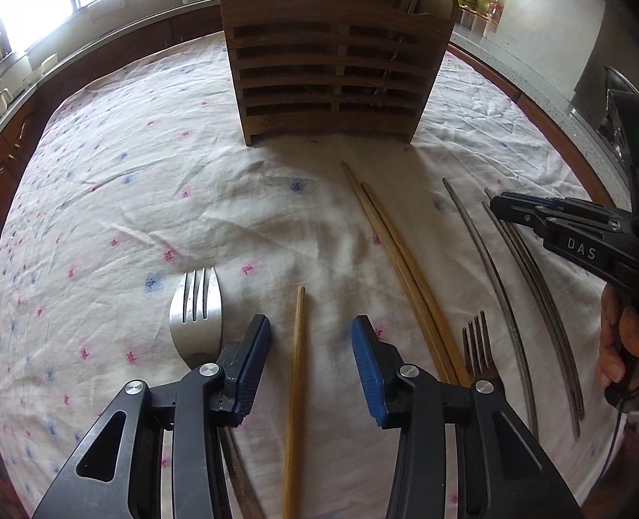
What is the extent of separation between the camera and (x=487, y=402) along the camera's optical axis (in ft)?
0.182

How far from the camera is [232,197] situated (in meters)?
0.157

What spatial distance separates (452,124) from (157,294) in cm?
30.2

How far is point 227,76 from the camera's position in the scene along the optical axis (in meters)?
0.239

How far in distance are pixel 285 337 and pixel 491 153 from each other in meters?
0.261

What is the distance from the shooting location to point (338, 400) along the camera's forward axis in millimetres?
110

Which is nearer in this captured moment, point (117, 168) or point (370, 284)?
point (370, 284)

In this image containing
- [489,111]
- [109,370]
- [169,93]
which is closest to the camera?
[109,370]

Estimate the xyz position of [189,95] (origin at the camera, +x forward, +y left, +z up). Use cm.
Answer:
(21.9, 14.2, 18.2)

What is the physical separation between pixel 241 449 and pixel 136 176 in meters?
0.202

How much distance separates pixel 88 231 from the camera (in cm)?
13.7

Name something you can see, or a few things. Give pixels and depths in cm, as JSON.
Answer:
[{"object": "slatted wooden caddy", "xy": [333, 65], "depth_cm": 13.4}, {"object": "fork", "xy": [196, 313], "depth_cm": 11.3}, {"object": "single wooden chopstick", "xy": [298, 359], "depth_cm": 11.6}]

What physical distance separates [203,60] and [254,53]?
25.3 centimetres

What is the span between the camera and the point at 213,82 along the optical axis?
23.2 cm

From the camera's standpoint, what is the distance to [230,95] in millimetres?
217

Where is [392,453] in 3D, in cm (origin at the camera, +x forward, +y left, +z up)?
(9.9, -3.7, -9.6)

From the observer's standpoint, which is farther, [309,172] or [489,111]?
[489,111]

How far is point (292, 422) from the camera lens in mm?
102
